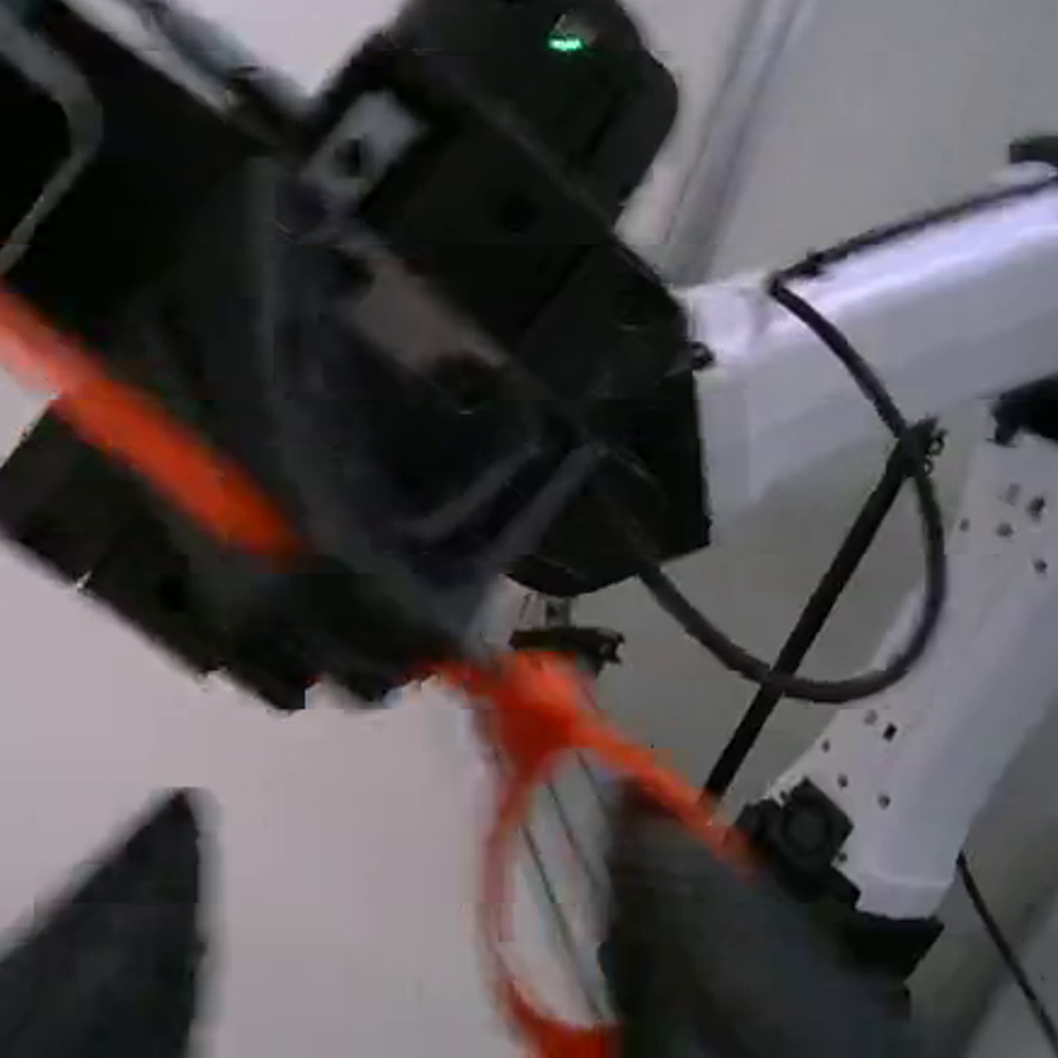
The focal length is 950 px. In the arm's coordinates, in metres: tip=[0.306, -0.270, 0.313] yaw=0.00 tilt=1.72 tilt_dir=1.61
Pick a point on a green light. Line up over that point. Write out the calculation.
Green light: at (570, 42)
Spot straight below the gripper: (408, 829)
Error right in the image ≈ 0.012 m
Error up in the image ≈ 0.150 m
Image right, in the arm's axes = (cos(yaw), sin(yaw)) = (cos(0.00), sin(0.00)) = (1.000, 0.000)
Image up, in the arm's axes = (-sin(yaw), cos(yaw)) = (0.000, 1.000)
Move = error right * image right + error up * image up = 0.012 * (1.000, 0.000) + 0.150 * (0.000, 1.000) = (0.012, 0.150) m
New position = tip + move = (0.306, -0.270) + (0.012, 0.150) = (0.318, -0.120) m
Length of the move = sqrt(0.012^2 + 0.150^2) = 0.150 m
Lined up before moving (within 0.02 m)? 0.150 >= 0.02, so no
